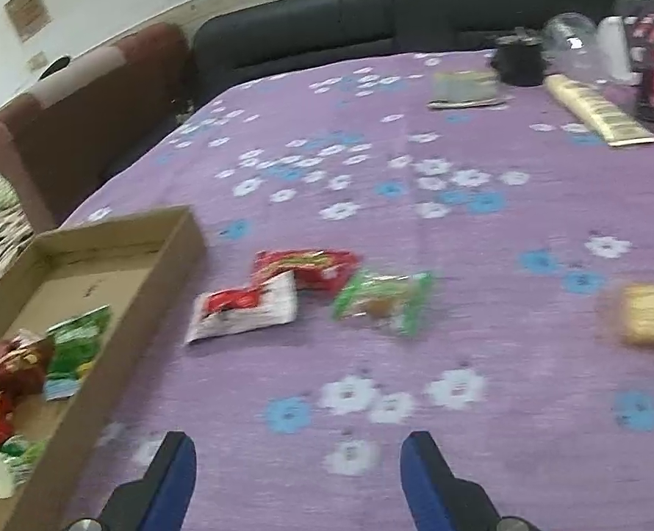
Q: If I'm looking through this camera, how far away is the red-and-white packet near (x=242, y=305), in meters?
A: That's 0.24 meters.
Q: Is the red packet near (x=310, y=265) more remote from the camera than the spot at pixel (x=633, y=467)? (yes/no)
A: Yes
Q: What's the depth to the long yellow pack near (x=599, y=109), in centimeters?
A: 34 centimeters from the camera.
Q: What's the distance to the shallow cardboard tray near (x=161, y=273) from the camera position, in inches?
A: Maybe 11 inches.
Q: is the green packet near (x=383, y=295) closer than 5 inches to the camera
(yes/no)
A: No
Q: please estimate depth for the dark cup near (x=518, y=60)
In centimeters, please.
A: Roughly 44 centimeters from the viewpoint.
